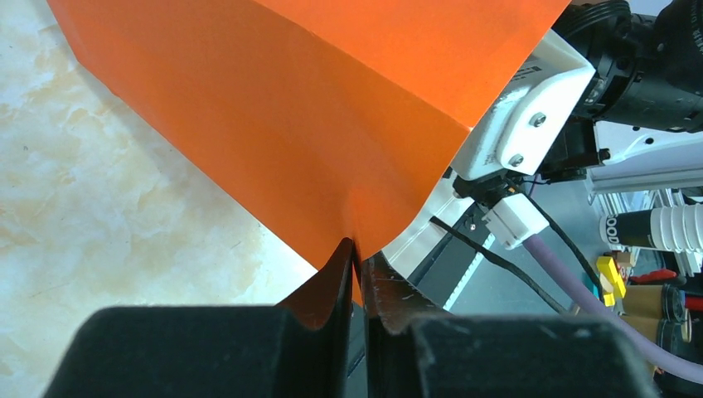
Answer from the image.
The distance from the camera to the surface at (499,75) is 8.7 cm.
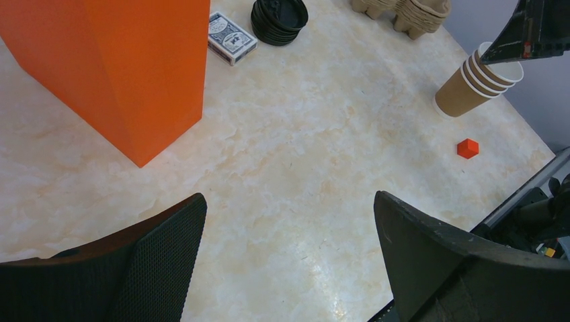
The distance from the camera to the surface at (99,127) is 34.9 cm.
